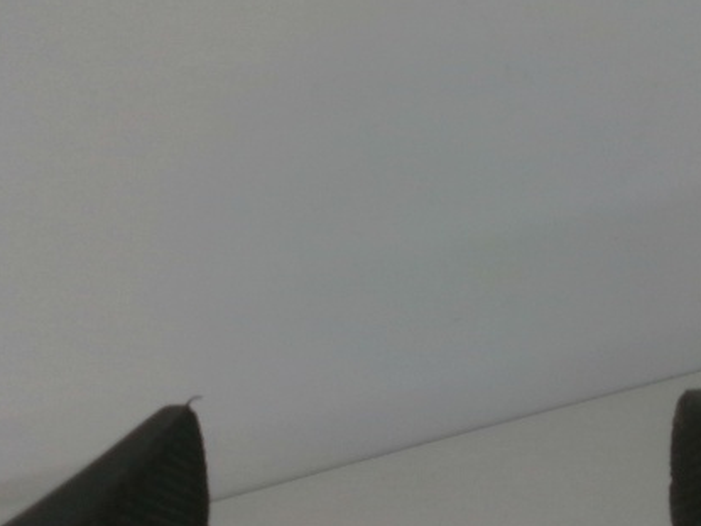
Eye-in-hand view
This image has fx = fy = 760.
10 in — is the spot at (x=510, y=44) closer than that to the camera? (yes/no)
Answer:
no
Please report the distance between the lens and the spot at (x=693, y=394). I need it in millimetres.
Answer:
That's 109 mm.
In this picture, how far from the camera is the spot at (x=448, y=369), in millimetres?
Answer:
About 606 mm.
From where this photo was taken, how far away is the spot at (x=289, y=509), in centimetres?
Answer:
60.2 cm or so.
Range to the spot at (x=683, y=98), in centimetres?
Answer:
53.9 cm or so.
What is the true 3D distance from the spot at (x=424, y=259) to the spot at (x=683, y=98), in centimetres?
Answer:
Roughly 22.1 cm in a straight line.
